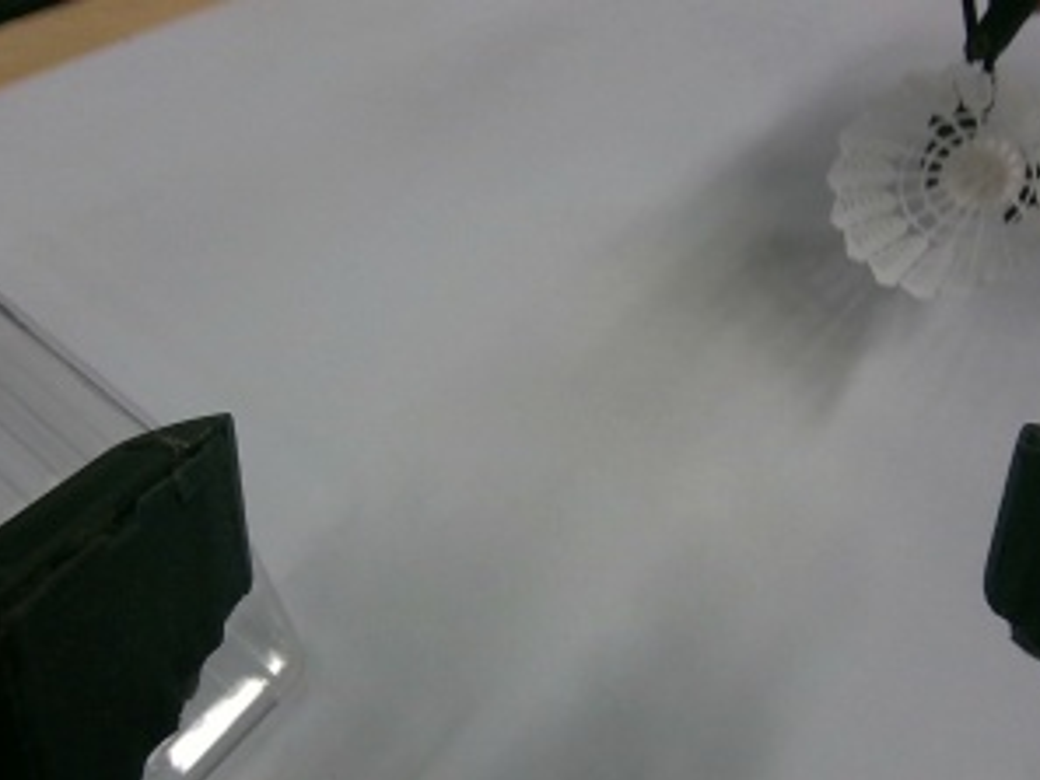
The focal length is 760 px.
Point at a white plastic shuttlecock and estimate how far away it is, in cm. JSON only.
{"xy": [950, 183], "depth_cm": 23.1}
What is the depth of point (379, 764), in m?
0.186
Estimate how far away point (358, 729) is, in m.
0.190
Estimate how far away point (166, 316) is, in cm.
27.0
